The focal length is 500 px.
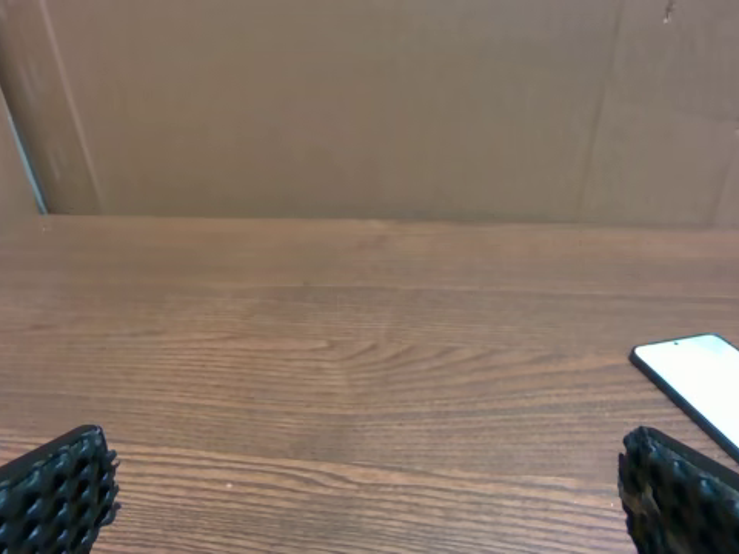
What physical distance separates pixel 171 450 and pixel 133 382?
84 mm

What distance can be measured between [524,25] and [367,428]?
430mm

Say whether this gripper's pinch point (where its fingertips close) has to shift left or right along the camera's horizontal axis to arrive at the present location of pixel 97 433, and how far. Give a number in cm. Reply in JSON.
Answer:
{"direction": "left", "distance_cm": 4.3}

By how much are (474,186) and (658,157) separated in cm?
19.9

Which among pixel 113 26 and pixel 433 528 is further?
pixel 113 26

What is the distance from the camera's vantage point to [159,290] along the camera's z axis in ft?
1.62

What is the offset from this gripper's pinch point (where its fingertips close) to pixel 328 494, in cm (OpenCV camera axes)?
(-1.9, 9.1, 19.0)

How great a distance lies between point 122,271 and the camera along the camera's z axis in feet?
1.74

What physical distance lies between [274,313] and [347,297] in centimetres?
6.8

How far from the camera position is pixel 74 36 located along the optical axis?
0.60 meters

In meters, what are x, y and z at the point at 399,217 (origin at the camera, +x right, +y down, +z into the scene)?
(0.037, -0.075, 0.635)

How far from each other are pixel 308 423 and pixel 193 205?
45.0 cm

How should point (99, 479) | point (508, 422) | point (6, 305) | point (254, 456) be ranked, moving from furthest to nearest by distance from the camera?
point (6, 305)
point (508, 422)
point (254, 456)
point (99, 479)

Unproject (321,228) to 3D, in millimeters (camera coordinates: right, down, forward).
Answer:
(-60, -59, 609)

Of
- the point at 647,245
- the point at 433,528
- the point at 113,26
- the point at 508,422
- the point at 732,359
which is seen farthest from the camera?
the point at 113,26

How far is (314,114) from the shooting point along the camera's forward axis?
589mm

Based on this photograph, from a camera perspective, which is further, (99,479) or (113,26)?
(113,26)

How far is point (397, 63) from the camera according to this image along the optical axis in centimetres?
54.6

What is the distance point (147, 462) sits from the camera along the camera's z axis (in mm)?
307

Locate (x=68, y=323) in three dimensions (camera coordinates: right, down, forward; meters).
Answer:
(-0.275, 0.043, 0.445)

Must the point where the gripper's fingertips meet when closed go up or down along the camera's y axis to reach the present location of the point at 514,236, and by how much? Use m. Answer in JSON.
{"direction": "up", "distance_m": 0.080}

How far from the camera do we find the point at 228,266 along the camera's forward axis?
532 millimetres

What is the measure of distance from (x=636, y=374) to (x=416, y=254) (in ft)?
0.81

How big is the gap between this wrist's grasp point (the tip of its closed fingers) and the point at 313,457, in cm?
22.9

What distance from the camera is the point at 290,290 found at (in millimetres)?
486

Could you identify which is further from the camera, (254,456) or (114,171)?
(114,171)

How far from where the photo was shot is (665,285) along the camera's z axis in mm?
471
